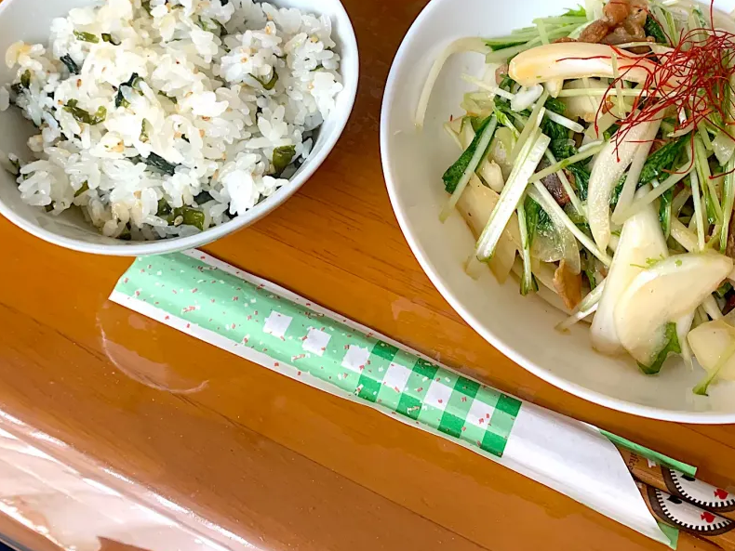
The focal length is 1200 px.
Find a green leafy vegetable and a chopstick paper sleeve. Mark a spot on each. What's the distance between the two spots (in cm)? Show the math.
Green leafy vegetable: pixel (463, 161), depth ≈ 37.9 cm
Chopstick paper sleeve: pixel (384, 380), depth ≈ 35.2 cm
Offset in the image plane ≈ 6.8 cm
Depth offset = 37.9 - 35.2 = 2.7 cm
Straight-line distance = sqrt(offset in the image plane^2 + depth offset^2) = sqrt(6.8^2 + 2.7^2) = 7.3 cm
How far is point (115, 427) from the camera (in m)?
0.354
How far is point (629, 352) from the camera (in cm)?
34.9
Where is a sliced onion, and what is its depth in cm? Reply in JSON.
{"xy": [623, 271], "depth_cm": 34.8}
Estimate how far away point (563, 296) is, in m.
0.357
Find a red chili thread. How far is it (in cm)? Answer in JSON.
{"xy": [699, 83], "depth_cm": 36.3}
